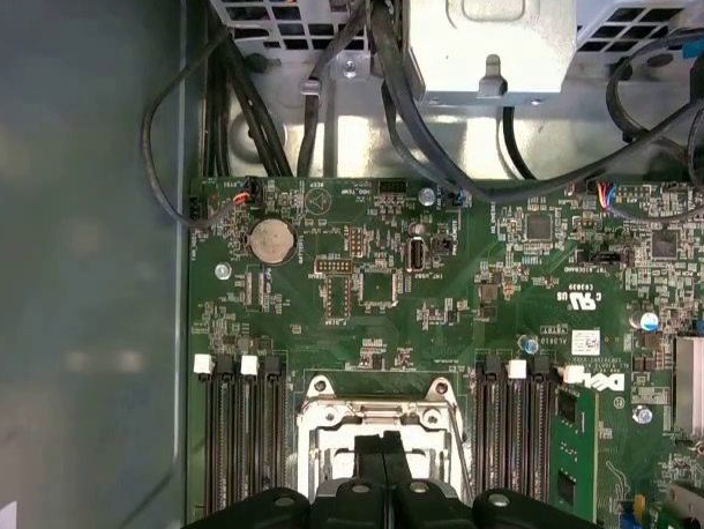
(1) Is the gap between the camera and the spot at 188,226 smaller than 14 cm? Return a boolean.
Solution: false
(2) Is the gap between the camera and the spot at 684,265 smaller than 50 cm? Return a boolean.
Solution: true
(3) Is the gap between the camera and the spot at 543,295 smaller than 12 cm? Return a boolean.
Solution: false
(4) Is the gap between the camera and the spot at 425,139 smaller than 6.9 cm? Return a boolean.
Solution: false
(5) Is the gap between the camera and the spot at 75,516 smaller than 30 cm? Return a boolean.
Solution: true
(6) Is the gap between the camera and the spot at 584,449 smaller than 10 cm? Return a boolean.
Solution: false
